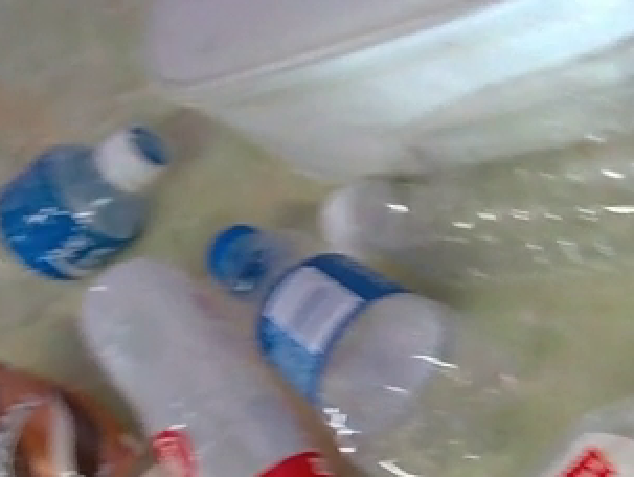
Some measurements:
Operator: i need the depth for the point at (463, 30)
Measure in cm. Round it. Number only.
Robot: 25
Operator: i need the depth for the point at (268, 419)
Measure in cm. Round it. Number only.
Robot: 31
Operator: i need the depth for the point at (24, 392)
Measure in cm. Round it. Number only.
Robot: 40
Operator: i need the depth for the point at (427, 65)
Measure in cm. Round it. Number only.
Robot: 27
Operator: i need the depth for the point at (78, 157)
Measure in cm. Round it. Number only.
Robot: 44
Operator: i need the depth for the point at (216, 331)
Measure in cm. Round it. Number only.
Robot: 35
